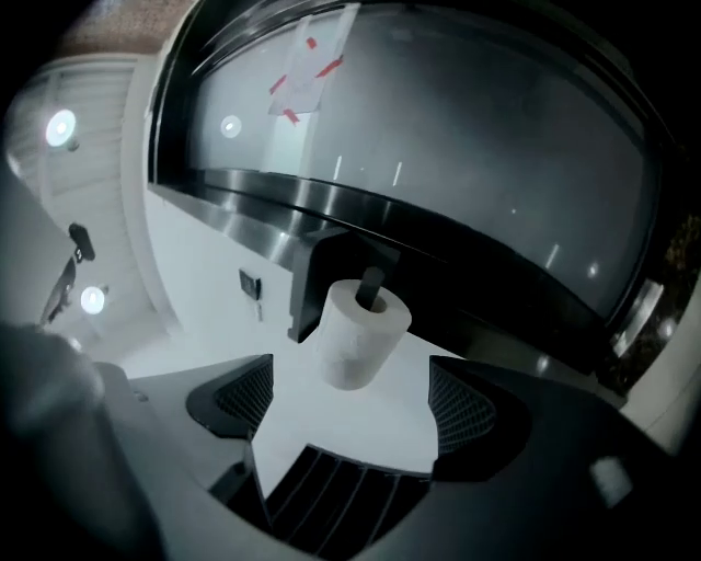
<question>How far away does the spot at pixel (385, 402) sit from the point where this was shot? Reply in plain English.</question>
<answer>In this image, the depth of the spot at pixel (385, 402) is roughly 458 millimetres.</answer>
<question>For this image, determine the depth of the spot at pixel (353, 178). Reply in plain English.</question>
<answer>The image puts the spot at pixel (353, 178) at a depth of 414 millimetres.</answer>
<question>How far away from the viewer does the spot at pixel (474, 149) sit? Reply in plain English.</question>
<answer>The depth of the spot at pixel (474, 149) is 264 millimetres.</answer>
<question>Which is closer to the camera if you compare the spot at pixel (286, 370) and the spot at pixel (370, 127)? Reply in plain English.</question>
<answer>Of the two, the spot at pixel (286, 370) and the spot at pixel (370, 127), the one nearest the camera is the spot at pixel (370, 127).</answer>
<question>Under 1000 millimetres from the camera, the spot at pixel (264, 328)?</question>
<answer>Yes.</answer>
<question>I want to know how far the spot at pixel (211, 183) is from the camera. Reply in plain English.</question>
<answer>Along the camera's viewing axis, the spot at pixel (211, 183) is 670 millimetres out.</answer>
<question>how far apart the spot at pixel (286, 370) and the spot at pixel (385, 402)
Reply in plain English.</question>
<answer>In the real scene, the spot at pixel (286, 370) and the spot at pixel (385, 402) are separated by 426 millimetres, point to point.</answer>
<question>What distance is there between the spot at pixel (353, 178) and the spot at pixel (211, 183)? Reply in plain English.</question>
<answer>Straight-line distance, the spot at pixel (353, 178) to the spot at pixel (211, 183): 841 millimetres.</answer>
